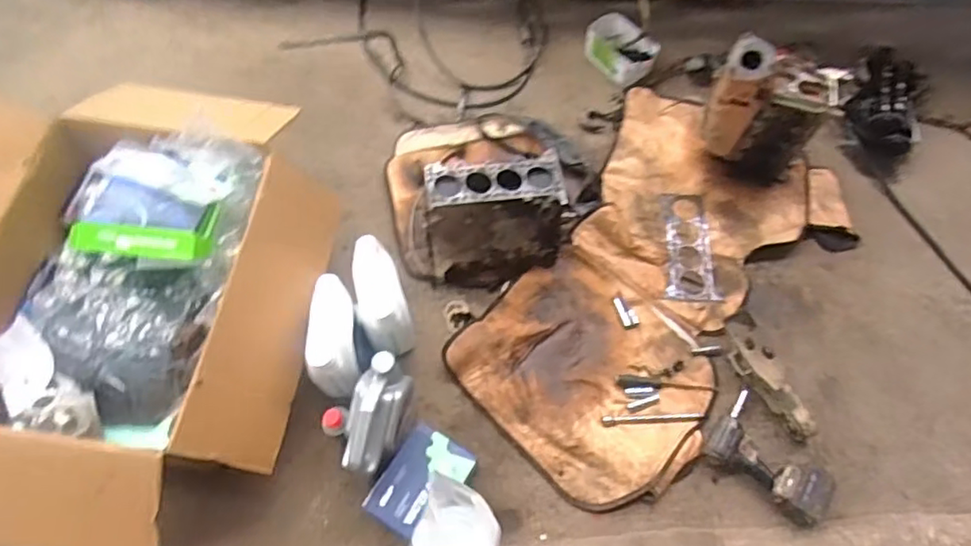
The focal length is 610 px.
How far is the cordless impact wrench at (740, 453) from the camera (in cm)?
139.5
